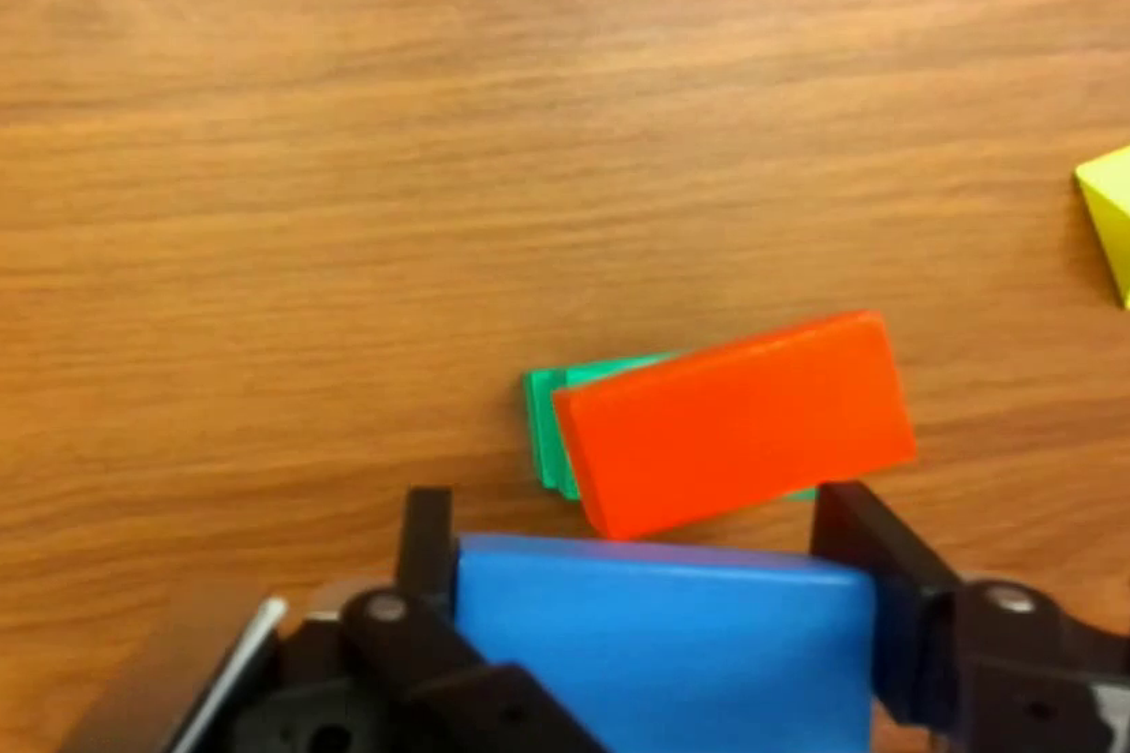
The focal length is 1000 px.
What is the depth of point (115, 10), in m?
0.266
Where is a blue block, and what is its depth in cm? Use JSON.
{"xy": [668, 655], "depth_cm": 14.1}
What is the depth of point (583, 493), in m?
0.193
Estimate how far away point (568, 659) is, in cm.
14.1
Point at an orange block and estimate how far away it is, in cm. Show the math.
Position in the image: (734, 422)
Endpoints: (573, 470), (898, 380)
Span in the image = sqrt((898 - 573)**2 + (470 - 380)**2) = 337 px
True span ~ 6.2 cm
Distance from the camera = focal length * true span / span in the image = 1000 * 6.2 / 337 = 18.4 cm
